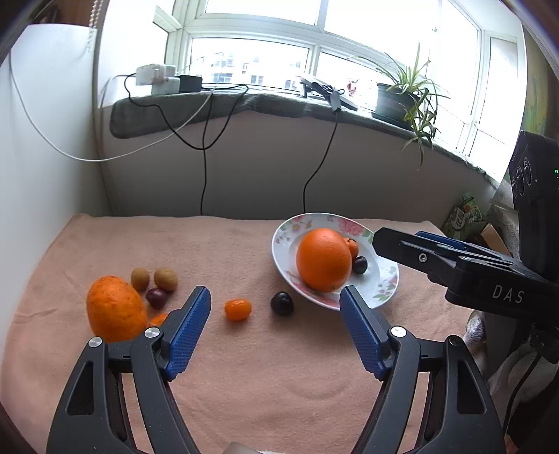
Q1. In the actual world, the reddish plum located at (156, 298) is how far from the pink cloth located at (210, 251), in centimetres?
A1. About 10.1 centimetres.

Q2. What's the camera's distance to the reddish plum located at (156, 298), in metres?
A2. About 0.199 metres.

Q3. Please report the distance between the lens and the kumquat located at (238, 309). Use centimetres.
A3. About 20.3 centimetres.

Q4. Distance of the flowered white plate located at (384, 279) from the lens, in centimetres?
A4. About 25.2 centimetres.

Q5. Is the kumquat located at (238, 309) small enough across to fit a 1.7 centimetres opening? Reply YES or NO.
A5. NO.

